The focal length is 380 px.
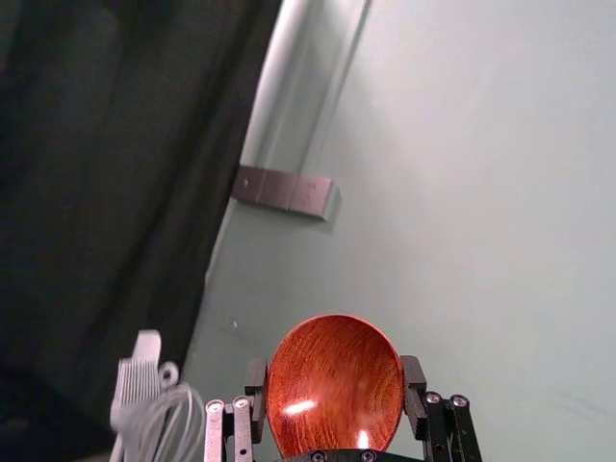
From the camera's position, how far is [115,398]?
0.276 metres

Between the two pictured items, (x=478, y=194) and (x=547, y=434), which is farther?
(x=478, y=194)

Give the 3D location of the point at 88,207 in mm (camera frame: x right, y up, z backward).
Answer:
(-438, 49, -752)

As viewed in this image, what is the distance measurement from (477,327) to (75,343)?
0.805 m

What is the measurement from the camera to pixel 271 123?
97.9cm

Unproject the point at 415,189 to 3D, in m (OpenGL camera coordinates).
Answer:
(0.223, 0.088, -0.782)

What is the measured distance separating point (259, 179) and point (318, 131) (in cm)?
18.3

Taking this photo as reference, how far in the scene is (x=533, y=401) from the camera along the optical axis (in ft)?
2.039

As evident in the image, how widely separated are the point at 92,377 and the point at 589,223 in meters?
1.028

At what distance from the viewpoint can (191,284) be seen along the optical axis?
91.2cm

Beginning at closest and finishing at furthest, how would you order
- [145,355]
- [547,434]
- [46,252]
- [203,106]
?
[145,355]
[547,434]
[46,252]
[203,106]

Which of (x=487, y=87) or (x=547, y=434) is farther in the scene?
(x=487, y=87)

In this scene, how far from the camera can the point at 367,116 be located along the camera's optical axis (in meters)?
0.863

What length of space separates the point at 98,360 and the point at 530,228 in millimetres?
921

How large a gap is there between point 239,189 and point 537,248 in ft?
2.117

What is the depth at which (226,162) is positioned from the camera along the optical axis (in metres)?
0.937

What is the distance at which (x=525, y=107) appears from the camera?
0.719m

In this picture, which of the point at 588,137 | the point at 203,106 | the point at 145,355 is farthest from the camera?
the point at 203,106

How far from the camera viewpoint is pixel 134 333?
2.824ft

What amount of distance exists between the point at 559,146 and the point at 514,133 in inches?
3.15

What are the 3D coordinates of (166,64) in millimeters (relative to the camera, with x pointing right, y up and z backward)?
(-303, 361, -809)

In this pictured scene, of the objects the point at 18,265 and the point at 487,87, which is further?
the point at 487,87

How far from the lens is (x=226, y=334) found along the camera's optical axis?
2.966ft
